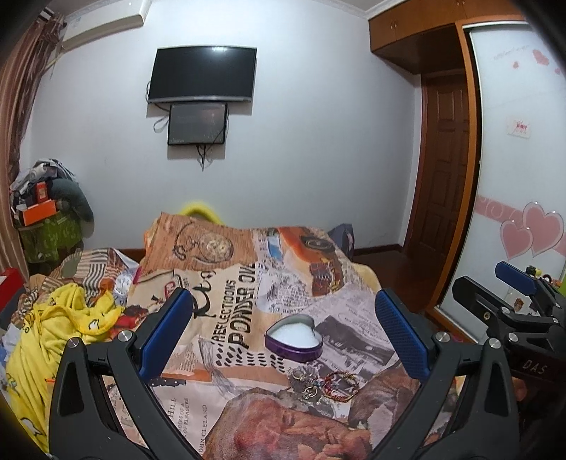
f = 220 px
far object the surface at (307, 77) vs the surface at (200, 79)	surface at (307, 77)
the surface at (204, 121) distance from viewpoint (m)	1.24
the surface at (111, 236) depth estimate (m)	1.31
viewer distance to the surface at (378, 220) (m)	2.06
